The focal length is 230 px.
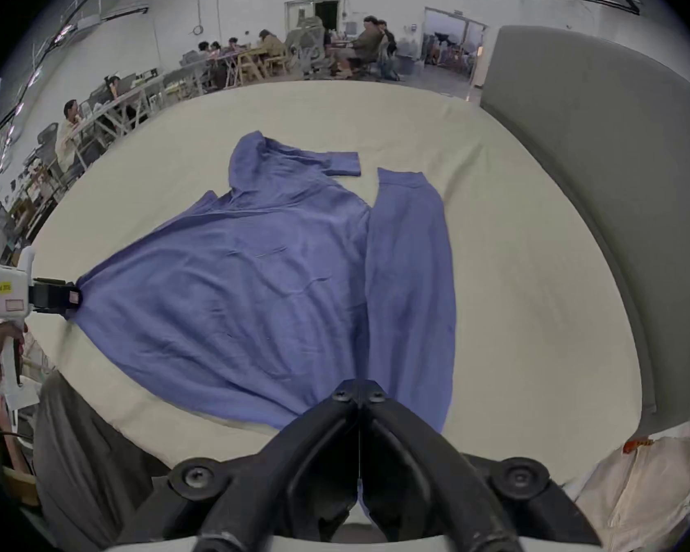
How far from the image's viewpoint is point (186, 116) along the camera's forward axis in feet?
2.364

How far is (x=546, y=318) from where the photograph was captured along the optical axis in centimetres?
22.9

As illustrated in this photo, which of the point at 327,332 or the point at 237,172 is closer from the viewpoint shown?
the point at 327,332

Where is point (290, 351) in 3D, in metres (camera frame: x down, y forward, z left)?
(0.072, 0.212, 0.052)

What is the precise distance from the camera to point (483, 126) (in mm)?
634

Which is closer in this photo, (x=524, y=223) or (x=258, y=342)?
(x=258, y=342)

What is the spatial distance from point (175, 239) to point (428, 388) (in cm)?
38.2

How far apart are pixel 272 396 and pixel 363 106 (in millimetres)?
799

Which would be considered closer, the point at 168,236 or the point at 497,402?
the point at 497,402

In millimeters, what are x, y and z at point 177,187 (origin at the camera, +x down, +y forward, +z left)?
(-178, 373, 341)

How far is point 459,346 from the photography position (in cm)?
21.5

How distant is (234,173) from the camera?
34.8 cm

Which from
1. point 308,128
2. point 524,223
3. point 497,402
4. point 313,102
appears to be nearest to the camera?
point 497,402

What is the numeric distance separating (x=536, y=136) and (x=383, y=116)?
0.519m

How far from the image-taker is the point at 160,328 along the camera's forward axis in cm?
21.3

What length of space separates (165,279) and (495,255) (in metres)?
0.451

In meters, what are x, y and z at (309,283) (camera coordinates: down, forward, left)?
(0.009, 0.249, 0.038)

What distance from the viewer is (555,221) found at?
0.345m

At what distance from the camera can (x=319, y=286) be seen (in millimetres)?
247

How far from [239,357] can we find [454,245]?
0.963ft

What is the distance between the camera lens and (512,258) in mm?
282

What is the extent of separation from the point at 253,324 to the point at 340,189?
0.750 feet

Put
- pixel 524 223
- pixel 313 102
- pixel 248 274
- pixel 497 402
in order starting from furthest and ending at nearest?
pixel 313 102 → pixel 524 223 → pixel 248 274 → pixel 497 402
